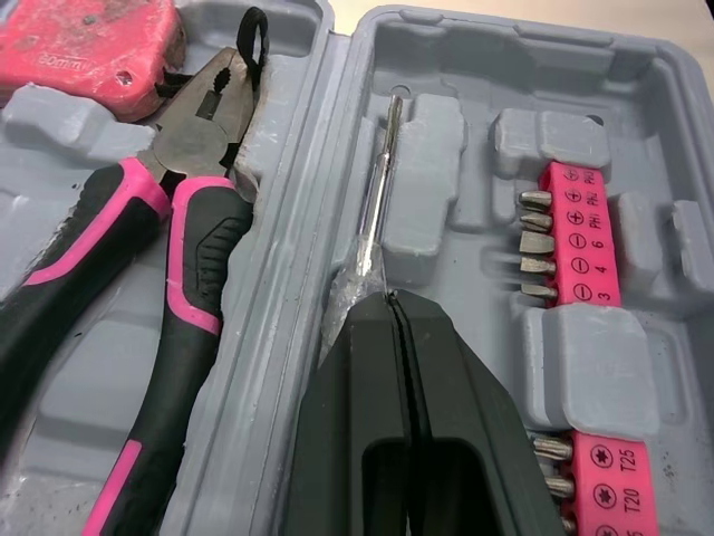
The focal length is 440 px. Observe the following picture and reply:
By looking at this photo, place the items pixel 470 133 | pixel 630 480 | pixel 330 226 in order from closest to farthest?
pixel 630 480 → pixel 330 226 → pixel 470 133

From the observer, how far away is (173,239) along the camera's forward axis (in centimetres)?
11.3

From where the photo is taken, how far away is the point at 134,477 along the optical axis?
0.089 meters

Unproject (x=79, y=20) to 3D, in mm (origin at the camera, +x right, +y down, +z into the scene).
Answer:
(-95, -86, 149)

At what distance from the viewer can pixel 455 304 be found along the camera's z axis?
0.119m

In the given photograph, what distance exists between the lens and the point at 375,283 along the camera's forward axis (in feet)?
0.358

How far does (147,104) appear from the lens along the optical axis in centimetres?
14.5

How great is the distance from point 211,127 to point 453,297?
0.089 m

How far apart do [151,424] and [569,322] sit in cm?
9.8

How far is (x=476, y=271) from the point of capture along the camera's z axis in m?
0.123

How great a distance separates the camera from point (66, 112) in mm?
137

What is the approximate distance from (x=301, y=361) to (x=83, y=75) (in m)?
0.119

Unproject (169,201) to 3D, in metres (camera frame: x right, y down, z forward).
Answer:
(-0.054, -0.020, 0.126)

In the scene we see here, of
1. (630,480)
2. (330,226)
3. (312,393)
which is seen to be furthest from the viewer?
(330,226)

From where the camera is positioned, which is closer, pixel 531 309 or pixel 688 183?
pixel 531 309

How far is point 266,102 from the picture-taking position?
14.2 cm

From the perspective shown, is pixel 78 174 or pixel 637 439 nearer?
pixel 637 439

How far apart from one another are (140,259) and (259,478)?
0.069m

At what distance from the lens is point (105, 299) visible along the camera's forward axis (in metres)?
0.115

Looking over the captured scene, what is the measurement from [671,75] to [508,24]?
0.059 meters

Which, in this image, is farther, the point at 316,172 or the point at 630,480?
the point at 316,172

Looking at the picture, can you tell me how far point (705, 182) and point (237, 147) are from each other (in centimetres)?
14.1

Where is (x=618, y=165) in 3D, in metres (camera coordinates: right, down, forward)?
(0.085, -0.034, 0.140)
